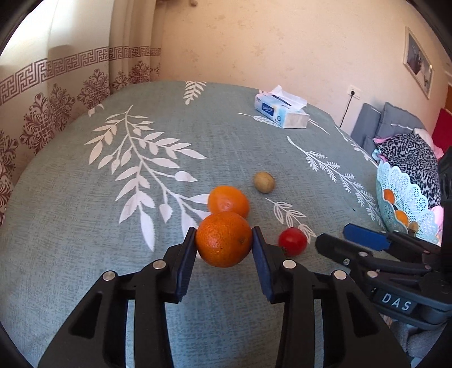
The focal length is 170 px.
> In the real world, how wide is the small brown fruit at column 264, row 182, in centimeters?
Around 2.8 cm across.
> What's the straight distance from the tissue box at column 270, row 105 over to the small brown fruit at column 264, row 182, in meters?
Roughly 0.269 m in a straight line.
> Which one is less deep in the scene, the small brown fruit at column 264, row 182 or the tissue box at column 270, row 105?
Pretty sure it's the small brown fruit.
